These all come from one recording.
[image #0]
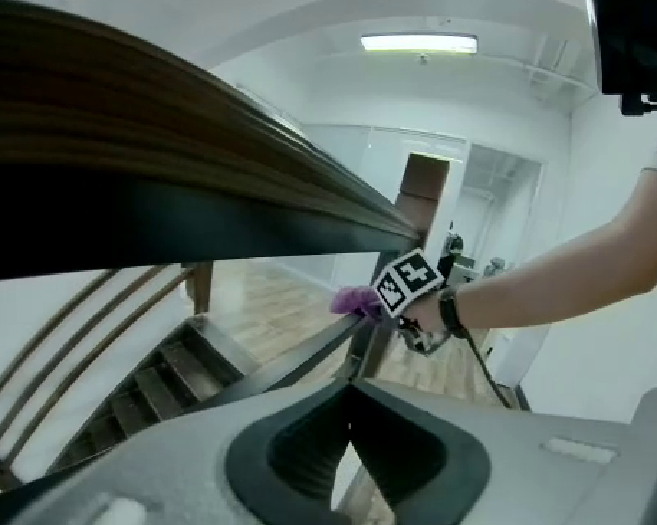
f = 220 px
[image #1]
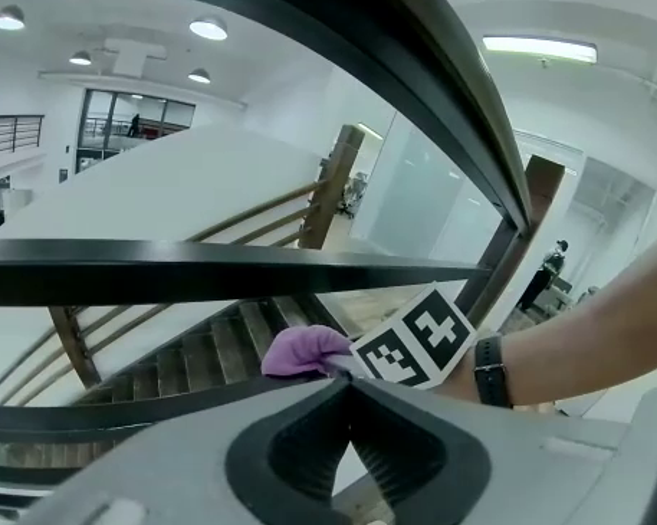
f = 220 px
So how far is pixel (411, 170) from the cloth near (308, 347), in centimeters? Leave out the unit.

347.9

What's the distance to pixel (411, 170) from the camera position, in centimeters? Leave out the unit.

310.7

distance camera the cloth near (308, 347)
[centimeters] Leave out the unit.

28.3

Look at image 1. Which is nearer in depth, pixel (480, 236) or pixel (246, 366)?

pixel (246, 366)

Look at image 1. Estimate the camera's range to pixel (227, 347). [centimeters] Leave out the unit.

144.8

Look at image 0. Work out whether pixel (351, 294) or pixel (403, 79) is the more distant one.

pixel (403, 79)

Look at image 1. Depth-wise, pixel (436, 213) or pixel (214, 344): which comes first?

pixel (214, 344)

